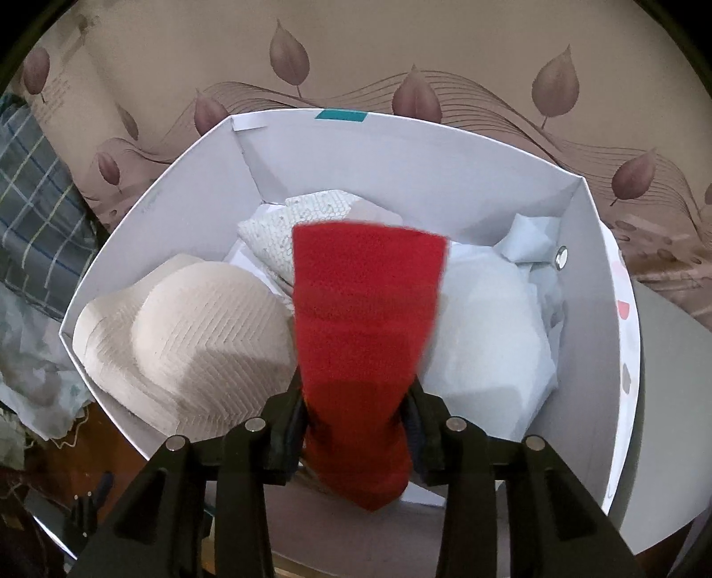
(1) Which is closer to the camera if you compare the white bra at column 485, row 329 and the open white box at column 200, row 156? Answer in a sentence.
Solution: Between the white bra at column 485, row 329 and the open white box at column 200, row 156, the lens is nearest to the white bra.
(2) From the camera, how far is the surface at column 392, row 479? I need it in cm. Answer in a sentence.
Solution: Along the camera's viewing axis, the surface at column 392, row 479 is 10.5 centimetres out.
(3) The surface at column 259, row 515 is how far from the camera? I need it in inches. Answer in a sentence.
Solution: The surface at column 259, row 515 is at a depth of 1.8 inches.
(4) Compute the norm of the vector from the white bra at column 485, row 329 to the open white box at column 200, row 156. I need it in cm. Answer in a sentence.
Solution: The Euclidean distance from the white bra at column 485, row 329 to the open white box at column 200, row 156 measures 23.9 centimetres.
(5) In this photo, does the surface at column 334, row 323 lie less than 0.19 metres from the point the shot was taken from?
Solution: Yes
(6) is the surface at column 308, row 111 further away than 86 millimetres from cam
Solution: Yes
